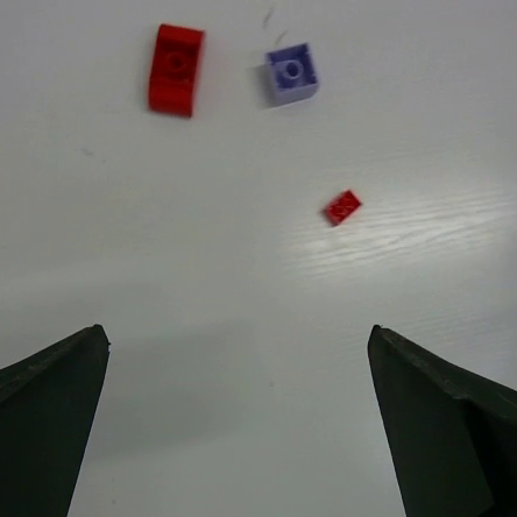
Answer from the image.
Splitting the image down the middle and listing items per half, on which half's list, left or right, does the red lego @ (176, 63) appear?

left

Suppose the image is cut down the middle and the two halves trade places. Would the red lego @ (176, 63) then sit in the left-hand half?

no

